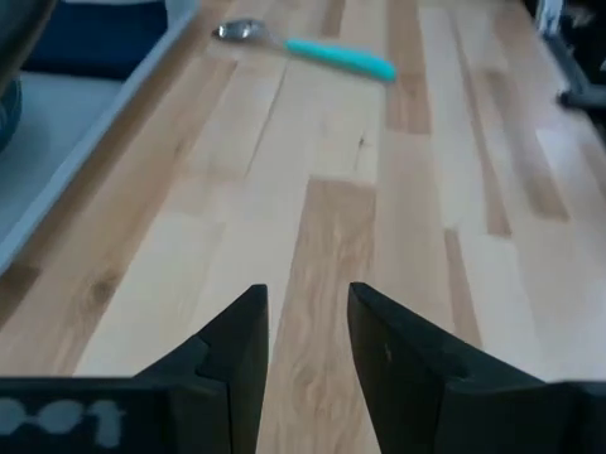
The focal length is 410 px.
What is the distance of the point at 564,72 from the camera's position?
0.439 m

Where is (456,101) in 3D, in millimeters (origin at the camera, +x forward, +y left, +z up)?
(377, -136, 112)

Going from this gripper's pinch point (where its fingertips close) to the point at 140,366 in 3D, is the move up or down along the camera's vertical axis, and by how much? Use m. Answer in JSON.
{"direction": "down", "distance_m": 0.044}

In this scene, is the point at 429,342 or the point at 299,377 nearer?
the point at 429,342

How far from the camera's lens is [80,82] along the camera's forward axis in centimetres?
32.9

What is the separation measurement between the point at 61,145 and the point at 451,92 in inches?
13.05

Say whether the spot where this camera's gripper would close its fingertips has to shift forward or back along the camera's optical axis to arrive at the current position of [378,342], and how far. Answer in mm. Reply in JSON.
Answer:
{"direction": "back", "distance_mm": 25}

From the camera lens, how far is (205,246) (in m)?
0.234

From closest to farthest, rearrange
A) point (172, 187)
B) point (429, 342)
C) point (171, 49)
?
point (429, 342) < point (172, 187) < point (171, 49)

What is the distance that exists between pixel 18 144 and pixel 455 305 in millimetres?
301

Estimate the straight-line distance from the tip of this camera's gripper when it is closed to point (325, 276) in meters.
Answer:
0.122

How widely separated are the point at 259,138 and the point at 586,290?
0.232 m

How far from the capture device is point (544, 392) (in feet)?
0.138

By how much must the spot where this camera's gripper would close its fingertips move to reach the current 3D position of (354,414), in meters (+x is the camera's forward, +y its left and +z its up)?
(0.073, -0.020, -0.063)

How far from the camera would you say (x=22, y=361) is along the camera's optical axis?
0.580ft

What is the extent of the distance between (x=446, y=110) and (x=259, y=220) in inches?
8.32

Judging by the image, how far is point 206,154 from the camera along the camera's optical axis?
28.9cm

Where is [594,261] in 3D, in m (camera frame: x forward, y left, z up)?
(0.264, -0.180, -0.022)

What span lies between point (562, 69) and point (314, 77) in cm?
26.9

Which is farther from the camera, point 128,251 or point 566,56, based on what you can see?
point 566,56

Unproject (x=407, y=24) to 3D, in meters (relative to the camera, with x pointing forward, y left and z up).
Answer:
(0.485, -0.120, 0.235)

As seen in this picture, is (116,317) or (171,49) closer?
(116,317)

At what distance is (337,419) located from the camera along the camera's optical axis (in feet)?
0.593

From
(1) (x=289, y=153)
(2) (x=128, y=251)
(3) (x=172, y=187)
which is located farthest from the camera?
(1) (x=289, y=153)

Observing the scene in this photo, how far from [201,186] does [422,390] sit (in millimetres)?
224

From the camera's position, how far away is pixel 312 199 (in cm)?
27.1

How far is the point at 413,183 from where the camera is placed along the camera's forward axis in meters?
0.294
